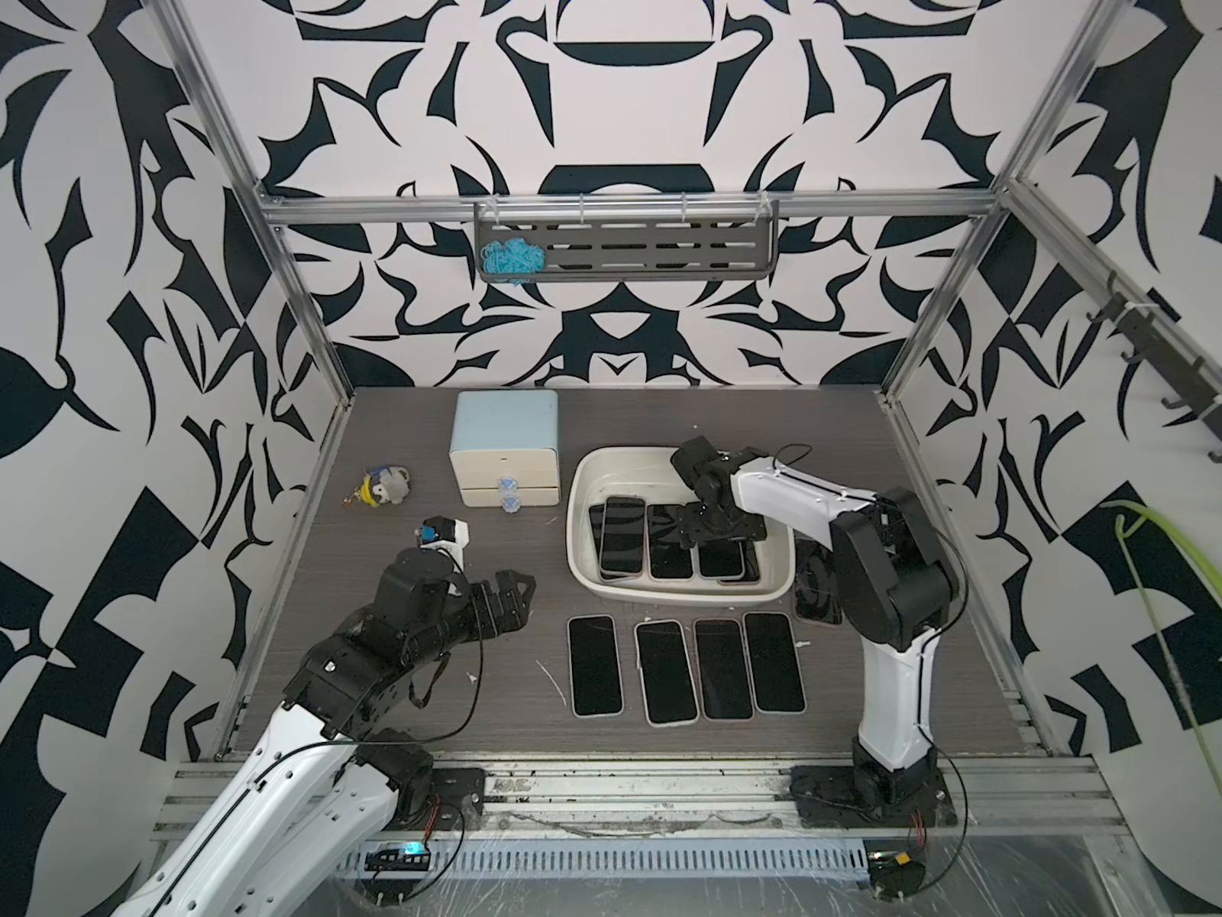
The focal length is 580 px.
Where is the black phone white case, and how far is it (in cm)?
(719, 643), 90.4 cm
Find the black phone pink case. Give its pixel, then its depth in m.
(593, 639), 0.885 m
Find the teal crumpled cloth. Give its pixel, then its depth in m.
(515, 258), 0.922 m
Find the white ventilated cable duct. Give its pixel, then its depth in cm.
(606, 856), 71.7 cm
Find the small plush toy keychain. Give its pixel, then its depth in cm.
(387, 486), 101.7 cm
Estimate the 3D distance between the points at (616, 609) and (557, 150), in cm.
72.0
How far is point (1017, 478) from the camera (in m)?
0.92
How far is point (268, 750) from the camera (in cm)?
46.7
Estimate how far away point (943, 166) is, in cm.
90.7
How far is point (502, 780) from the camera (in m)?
0.77
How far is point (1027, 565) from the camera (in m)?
0.89
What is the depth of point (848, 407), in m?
1.22
